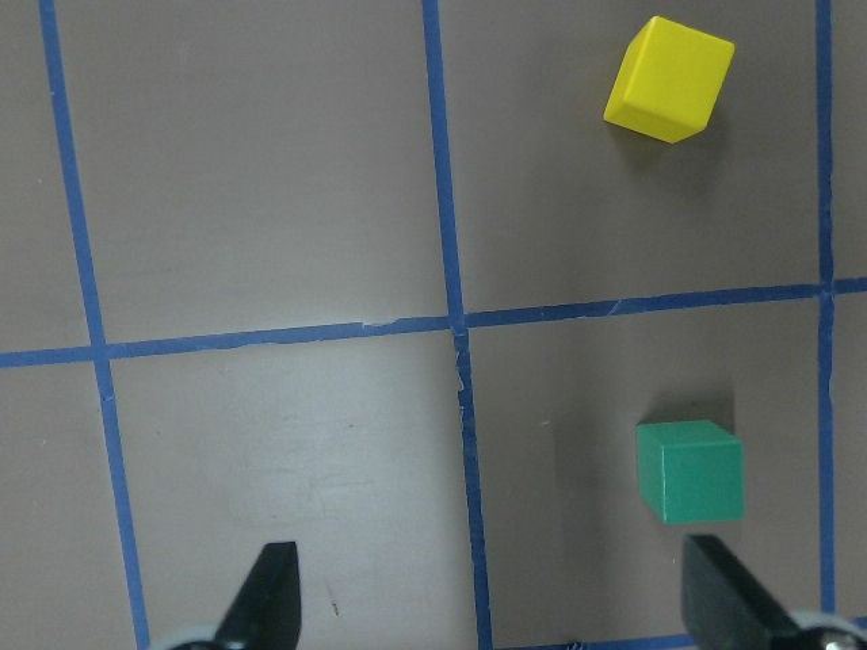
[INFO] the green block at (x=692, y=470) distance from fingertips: 10.0 inches
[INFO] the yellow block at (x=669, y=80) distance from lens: 13.6 inches
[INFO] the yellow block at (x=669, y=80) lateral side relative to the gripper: right
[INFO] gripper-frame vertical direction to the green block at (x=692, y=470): down
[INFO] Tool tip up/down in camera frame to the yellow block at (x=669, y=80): up
